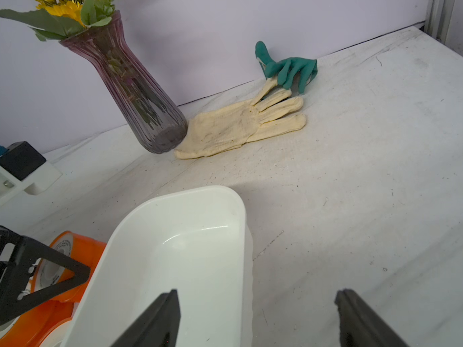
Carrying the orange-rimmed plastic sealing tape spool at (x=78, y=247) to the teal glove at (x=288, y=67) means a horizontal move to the right in the frame.
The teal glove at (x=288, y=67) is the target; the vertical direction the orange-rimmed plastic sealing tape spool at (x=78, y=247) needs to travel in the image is up.
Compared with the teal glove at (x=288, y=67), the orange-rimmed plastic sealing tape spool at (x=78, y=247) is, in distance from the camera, closer.
